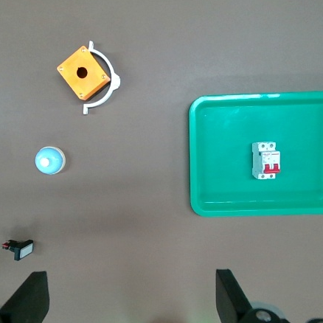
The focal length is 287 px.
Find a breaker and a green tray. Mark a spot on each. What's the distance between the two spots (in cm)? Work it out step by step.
Breaker: at (265, 161), depth ≈ 57.6 cm
Green tray: at (222, 192), depth ≈ 65.5 cm
Gap across the image ≈ 9.7 cm
Depth gap = 65.5 - 57.6 = 7.9 cm
Straight-line distance = sqrt(gap across the image^2 + depth gap^2) = sqrt(9.7^2 + 7.9^2) = 12.5 cm
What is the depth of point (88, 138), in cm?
64.7
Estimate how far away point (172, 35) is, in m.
0.603
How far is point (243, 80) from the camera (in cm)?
61.2
